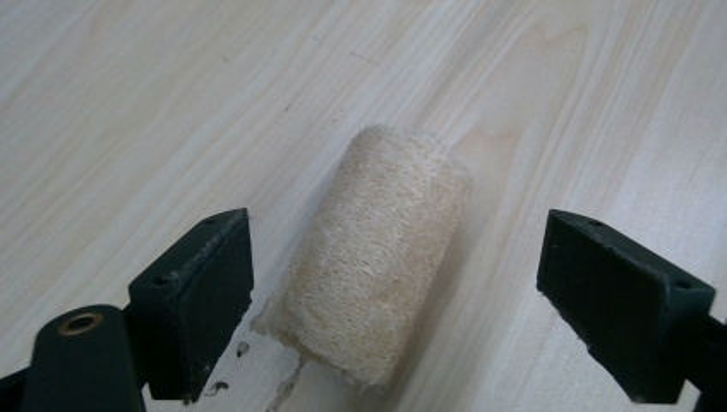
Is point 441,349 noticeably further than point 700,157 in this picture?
No

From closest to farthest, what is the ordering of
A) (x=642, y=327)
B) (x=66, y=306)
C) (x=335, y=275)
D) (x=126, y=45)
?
(x=642, y=327) < (x=335, y=275) < (x=66, y=306) < (x=126, y=45)

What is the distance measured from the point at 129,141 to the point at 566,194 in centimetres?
21.7

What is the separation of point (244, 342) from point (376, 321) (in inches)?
2.78

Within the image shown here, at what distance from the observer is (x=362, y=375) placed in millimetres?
110

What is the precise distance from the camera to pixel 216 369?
0.490 feet

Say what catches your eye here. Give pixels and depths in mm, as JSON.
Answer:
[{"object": "tabletop", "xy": [174, 103], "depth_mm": 201}, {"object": "loofah roll", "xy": [378, 258], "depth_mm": 113}]

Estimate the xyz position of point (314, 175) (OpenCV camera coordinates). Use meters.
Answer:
(-0.023, -0.014, 0.178)

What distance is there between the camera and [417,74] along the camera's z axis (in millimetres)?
195

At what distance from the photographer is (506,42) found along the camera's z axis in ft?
0.652

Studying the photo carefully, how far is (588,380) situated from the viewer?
13.8 cm

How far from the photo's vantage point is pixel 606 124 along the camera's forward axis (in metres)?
0.176

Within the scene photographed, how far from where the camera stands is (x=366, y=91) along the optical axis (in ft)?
0.635

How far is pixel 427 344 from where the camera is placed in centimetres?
14.7

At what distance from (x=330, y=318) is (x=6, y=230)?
182 millimetres

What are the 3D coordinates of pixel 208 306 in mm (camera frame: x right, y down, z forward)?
(-31, 20, 73)

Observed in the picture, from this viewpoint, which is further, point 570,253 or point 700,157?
point 700,157

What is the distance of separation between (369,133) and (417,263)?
0.048m
